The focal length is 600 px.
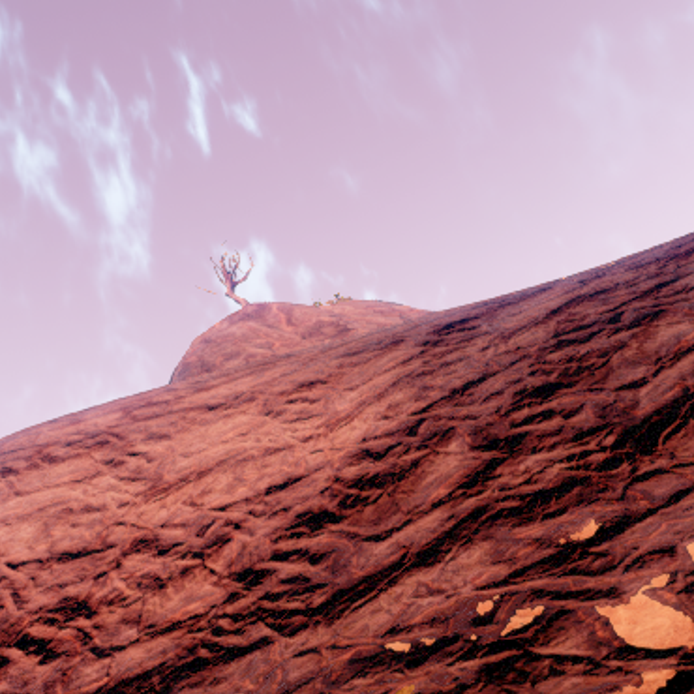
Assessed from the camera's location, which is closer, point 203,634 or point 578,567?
point 578,567

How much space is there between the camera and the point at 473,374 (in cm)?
835

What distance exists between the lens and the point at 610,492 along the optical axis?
444 cm

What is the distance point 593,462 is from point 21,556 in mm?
7954

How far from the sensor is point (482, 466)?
6022 mm

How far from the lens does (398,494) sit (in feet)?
21.1

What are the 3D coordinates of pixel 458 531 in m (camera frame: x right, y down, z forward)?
(1.00, 1.67, 5.13)

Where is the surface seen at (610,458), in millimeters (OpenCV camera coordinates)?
(2297, 977, 4919)

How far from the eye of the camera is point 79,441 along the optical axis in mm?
12559

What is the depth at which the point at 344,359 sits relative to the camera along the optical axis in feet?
39.2

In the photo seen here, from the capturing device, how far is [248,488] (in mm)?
8388

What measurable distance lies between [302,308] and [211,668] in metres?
25.1

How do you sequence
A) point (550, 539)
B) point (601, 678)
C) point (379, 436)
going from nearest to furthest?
point (601, 678) → point (550, 539) → point (379, 436)

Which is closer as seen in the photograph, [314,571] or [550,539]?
[550,539]

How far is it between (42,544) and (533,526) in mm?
7404

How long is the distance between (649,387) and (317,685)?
420cm

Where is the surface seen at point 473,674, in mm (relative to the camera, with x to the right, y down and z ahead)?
(708, 1846, 3076)

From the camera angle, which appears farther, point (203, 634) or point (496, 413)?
point (496, 413)

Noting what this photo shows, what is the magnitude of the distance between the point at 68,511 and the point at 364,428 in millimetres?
4951

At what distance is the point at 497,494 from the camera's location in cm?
539

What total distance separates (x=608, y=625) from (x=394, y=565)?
96.6 inches

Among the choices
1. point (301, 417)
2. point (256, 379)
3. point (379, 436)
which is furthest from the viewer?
point (256, 379)

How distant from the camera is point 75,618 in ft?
22.3
